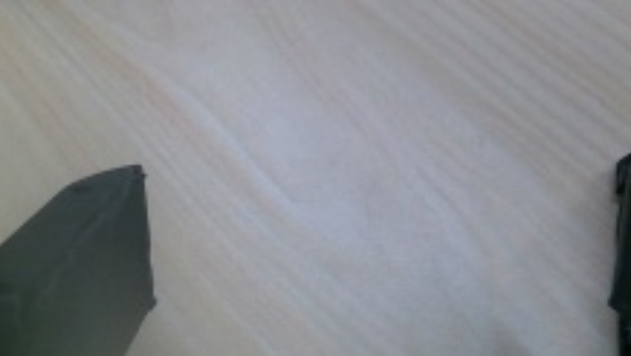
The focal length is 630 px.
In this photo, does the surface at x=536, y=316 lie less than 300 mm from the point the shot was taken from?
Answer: yes
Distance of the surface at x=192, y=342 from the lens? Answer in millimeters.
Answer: 159
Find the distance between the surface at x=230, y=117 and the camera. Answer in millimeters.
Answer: 187
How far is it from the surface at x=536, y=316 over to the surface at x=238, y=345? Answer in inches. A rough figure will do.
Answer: 3
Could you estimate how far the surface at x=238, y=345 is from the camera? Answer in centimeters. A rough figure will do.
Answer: 16
